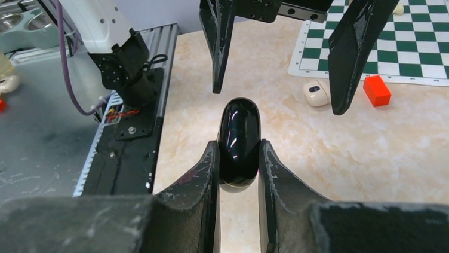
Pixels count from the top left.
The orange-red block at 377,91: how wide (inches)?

1.2 inches

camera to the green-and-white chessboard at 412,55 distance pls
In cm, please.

49.7 centimeters

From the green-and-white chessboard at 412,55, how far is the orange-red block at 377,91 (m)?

0.151 meters

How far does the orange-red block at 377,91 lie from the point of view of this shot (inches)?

16.6 inches

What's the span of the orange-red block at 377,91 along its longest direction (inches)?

2.2 inches

